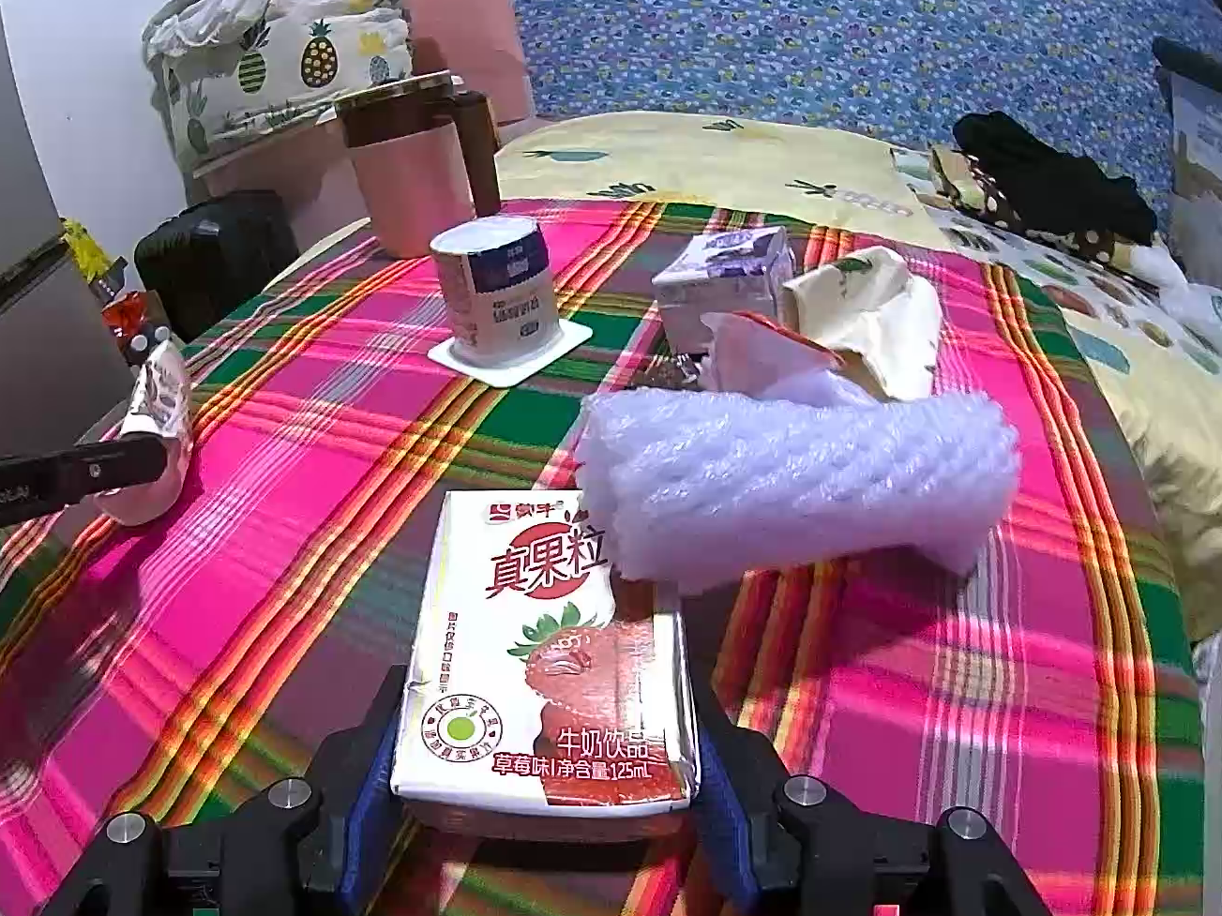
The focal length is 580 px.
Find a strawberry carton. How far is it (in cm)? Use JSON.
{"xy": [550, 702], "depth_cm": 9.7}
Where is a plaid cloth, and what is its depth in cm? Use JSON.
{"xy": [164, 668], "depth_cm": 16.3}
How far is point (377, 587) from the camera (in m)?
0.176
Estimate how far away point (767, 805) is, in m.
0.072
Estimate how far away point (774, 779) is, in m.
0.079
